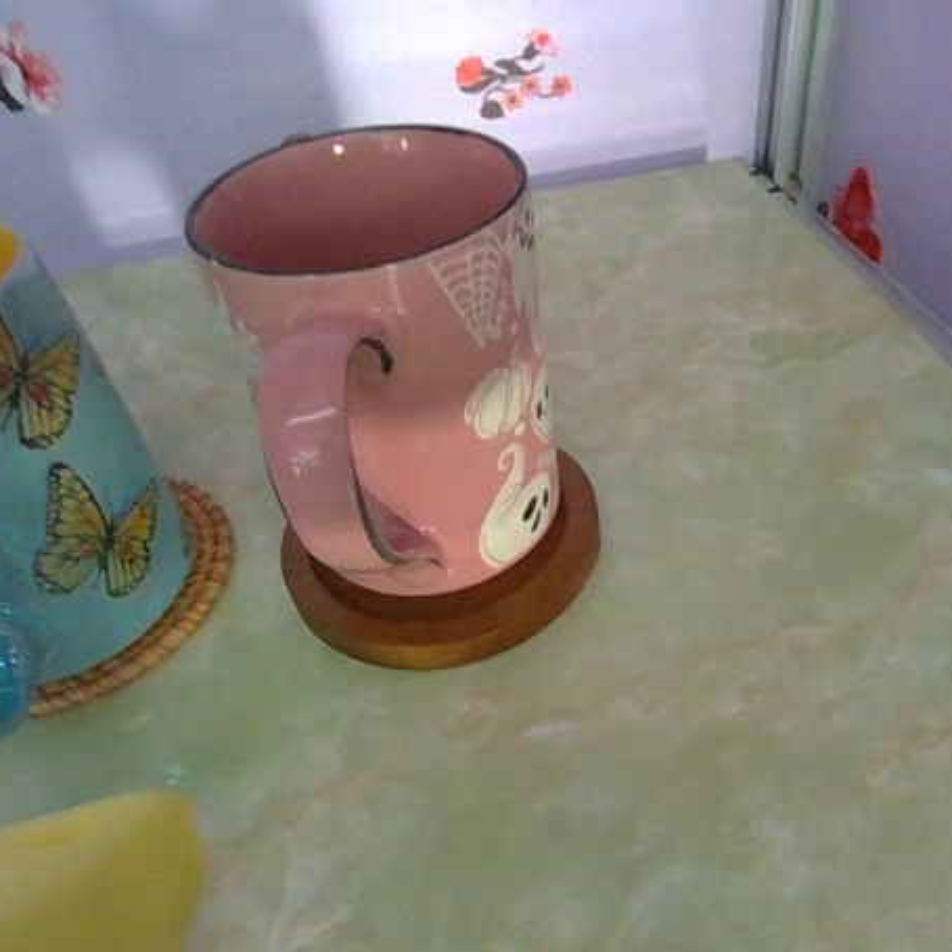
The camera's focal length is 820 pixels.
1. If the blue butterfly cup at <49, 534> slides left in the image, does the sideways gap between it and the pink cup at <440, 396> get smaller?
no
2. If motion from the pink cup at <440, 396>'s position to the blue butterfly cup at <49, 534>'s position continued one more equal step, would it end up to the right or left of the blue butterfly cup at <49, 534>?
left
